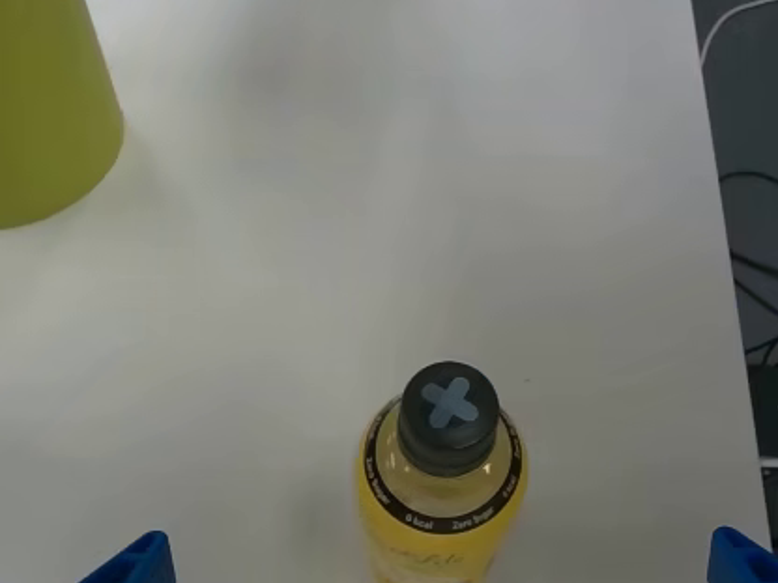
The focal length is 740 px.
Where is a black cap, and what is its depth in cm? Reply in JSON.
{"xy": [440, 419], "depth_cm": 21.5}
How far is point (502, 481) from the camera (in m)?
0.246
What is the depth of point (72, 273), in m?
0.475
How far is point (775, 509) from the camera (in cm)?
76.8
